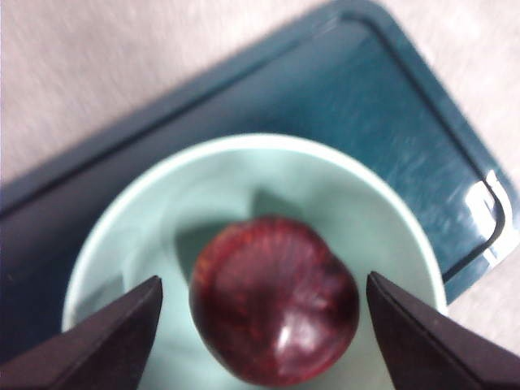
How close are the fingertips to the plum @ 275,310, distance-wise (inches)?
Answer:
The plum @ 275,310 is 0.5in away.
